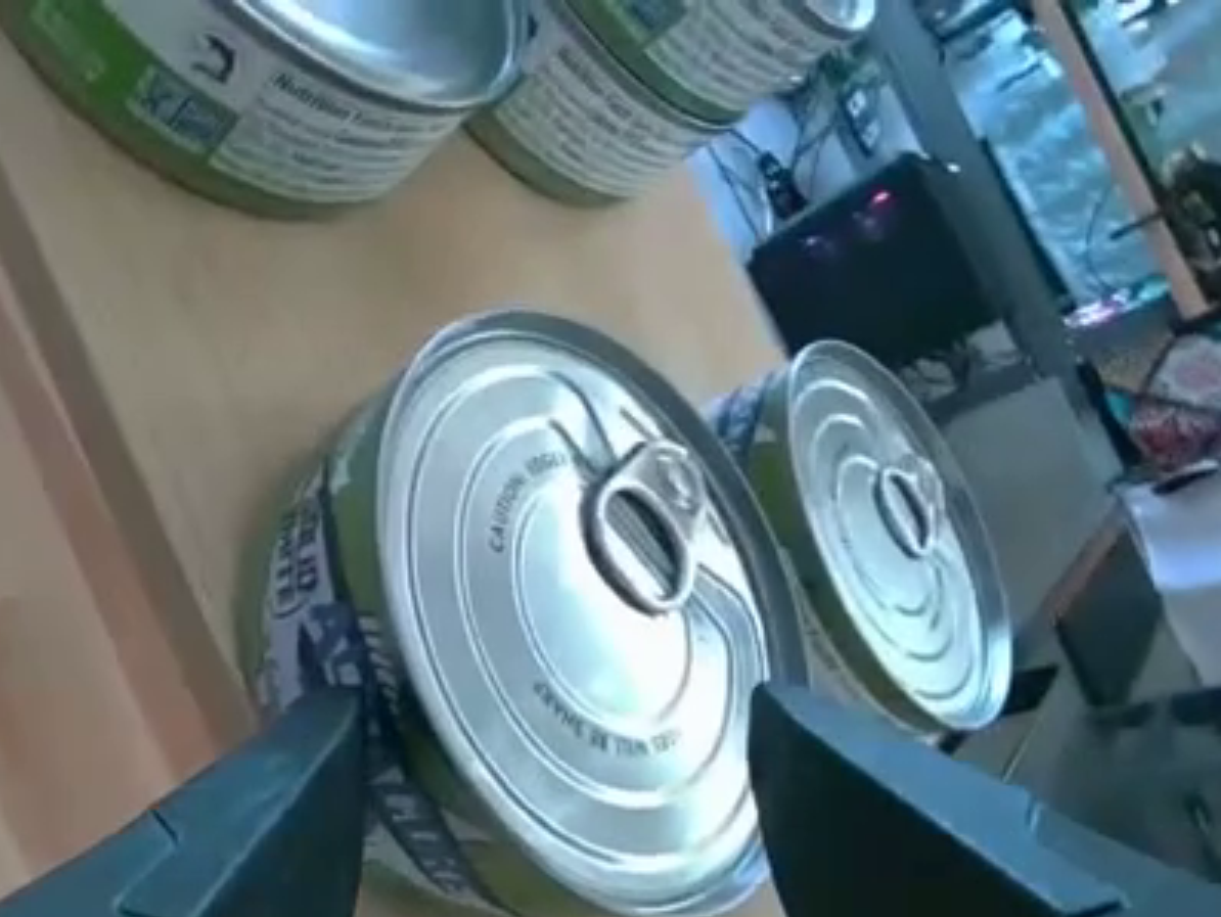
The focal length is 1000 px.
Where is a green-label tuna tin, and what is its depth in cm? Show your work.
Location: (526, 581)
Opposite edges: (372, 401), (722, 912)
Apparent span = sqrt((722 - 372)^2 + (912 - 401)^2) = 619 px
Physical span ≈ 7.9 cm
Depth = focal length * physical span / apparent span = 1000 * 7.9 / 619 = 12.8 cm
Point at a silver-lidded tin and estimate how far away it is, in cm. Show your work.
Location: (839, 446)
Opposite edges: (798, 353), (949, 729)
Apparent span = sqrt((949 - 798)^2 + (729 - 353)^2) = 405 px
Physical span ≈ 8.1 cm
Depth = focal length * physical span / apparent span = 1000 * 8.1 / 405 = 20.0 cm
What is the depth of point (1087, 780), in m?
3.073
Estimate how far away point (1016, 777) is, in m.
2.758
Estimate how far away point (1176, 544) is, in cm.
418.4
